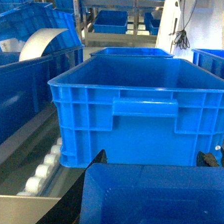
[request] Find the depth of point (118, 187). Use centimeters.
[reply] Depth: 6.7 centimeters.
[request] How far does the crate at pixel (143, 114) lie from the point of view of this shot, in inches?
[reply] Approximately 12.0 inches.
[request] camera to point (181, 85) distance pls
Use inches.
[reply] Around 26.0 inches.
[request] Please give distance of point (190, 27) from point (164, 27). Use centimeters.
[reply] 20.3 centimeters or so.
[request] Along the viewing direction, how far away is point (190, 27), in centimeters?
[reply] 131.1 centimeters from the camera.
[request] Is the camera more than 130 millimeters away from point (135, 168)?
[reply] no
